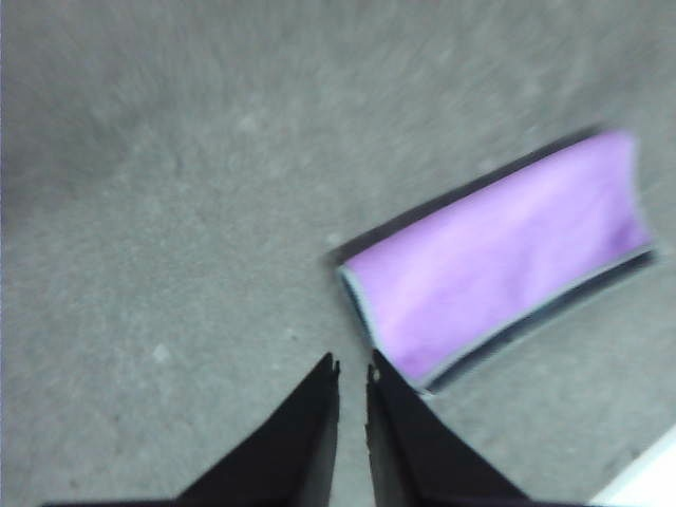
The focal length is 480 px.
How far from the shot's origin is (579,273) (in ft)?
1.252

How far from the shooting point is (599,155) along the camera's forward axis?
1.213 feet

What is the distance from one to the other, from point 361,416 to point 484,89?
0.821 ft

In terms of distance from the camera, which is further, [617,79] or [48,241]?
[617,79]

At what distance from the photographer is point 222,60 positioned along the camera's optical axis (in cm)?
29.1

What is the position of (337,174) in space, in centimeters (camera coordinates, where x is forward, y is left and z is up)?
(31.9, 0.9, 5.2)

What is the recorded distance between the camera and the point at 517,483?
0.387 m

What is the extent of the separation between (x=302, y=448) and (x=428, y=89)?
0.988 ft

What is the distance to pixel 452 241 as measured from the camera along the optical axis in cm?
33.0

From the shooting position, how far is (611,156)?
37.5cm

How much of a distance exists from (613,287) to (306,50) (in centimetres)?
29.6

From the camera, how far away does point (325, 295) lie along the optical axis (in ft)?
1.053

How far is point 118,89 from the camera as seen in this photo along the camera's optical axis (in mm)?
273

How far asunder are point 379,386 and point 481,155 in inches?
11.09

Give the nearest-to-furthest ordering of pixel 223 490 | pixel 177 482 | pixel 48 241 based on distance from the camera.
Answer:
pixel 223 490 → pixel 48 241 → pixel 177 482

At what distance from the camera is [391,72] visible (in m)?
0.327

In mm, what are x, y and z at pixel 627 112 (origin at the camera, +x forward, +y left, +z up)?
(403, -230, 117)

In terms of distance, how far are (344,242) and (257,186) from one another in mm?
68

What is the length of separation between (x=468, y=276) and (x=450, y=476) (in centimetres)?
27.9

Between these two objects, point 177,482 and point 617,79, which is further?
point 617,79

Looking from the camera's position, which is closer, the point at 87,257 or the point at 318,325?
the point at 87,257

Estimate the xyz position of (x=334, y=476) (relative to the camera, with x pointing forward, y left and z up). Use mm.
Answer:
(331, 12, -154)

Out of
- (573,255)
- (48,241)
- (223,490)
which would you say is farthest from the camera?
(573,255)
